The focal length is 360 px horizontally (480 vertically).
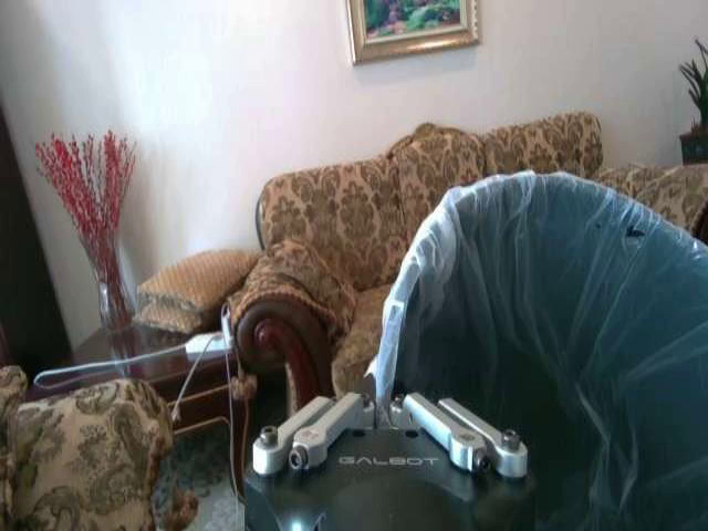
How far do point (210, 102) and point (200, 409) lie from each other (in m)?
1.296

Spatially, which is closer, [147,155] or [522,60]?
[147,155]

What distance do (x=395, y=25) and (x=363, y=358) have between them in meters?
1.584

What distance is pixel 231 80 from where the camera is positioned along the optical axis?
201.7 centimetres

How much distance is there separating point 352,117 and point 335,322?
1124 mm

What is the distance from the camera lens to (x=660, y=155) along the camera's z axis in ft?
8.675

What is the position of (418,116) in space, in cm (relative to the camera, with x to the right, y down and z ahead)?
(38.6, -71.5, 226.0)

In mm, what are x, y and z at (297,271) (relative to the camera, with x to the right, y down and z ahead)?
(-245, 11, 1456)

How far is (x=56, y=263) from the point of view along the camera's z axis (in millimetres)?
1967

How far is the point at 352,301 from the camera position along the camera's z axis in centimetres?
160.1

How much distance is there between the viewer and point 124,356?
1519mm

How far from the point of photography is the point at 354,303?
5.389 feet

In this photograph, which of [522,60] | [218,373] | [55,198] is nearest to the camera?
[218,373]

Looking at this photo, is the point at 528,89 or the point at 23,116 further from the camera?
the point at 528,89

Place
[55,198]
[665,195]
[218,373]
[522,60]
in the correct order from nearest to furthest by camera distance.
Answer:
[218,373] → [665,195] → [55,198] → [522,60]

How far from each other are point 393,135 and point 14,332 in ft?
6.897

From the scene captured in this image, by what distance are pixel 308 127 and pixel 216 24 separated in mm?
634

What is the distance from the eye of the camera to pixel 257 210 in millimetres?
1927

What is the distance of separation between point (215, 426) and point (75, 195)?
116.2cm

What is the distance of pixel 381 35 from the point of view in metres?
2.142

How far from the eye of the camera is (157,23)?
75.01 inches

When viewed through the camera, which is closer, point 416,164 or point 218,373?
point 218,373

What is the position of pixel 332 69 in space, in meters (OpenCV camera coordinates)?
(-0.148, -0.882, 2.119)
